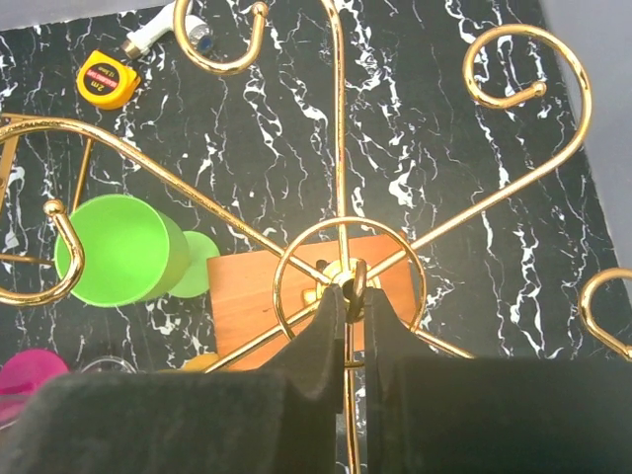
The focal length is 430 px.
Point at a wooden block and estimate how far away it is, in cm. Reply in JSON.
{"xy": [242, 271], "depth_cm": 44.2}
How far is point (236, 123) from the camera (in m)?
0.51
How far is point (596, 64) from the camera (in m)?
0.47
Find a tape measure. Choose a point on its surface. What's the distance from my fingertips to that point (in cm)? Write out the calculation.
Where the fingertips would meet: pixel (358, 296), depth ≈ 14.9 cm
Tape measure: pixel (109, 79), depth ≈ 48.3 cm
Forward = object depth − fingertip depth = 48.3 − 14.9 = 33.4 cm
Right of the fingertips ≈ -28.9 cm
Down from the fingertips ≈ -20.4 cm
Straight-line distance = √(forward² + right² + down²) = √(33.4² + (-28.9)² + (-20.4)²) = 48.7 cm
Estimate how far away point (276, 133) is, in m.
0.51
